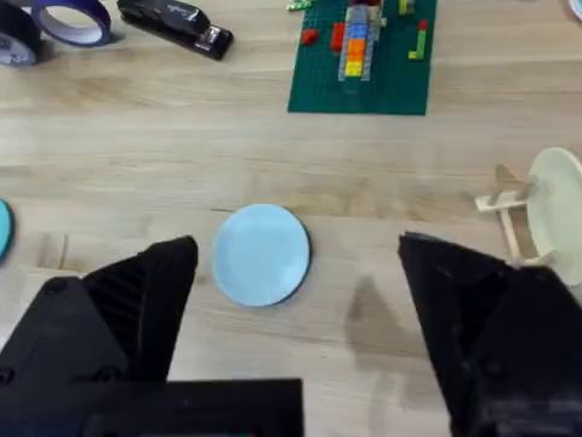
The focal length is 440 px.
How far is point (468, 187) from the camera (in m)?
0.456
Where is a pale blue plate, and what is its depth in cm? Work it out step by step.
Pixel: (261, 253)
Edge pixels: (261, 204), (261, 306)
Size in the image = 306 - 204 = 102 px
True size ≈ 11.3 cm
Distance = focal length * true size / size in the image = 440 * 11.3 / 102 = 48.7 cm
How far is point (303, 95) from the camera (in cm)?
53.4
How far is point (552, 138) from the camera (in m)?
0.447
